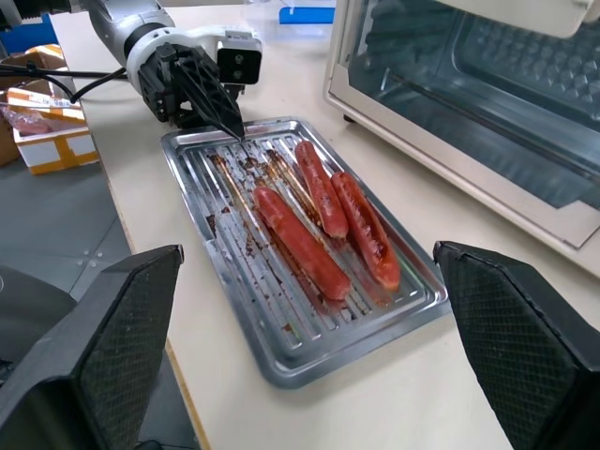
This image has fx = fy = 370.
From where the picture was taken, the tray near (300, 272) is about 25.7 cm away.
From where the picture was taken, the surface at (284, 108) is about 44.0 cm away.
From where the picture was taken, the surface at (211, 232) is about 26.8 cm away.
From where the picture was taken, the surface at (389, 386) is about 20.6 cm away.
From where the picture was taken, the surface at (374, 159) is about 37.8 cm away.
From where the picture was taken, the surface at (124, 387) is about 6.7 cm away.
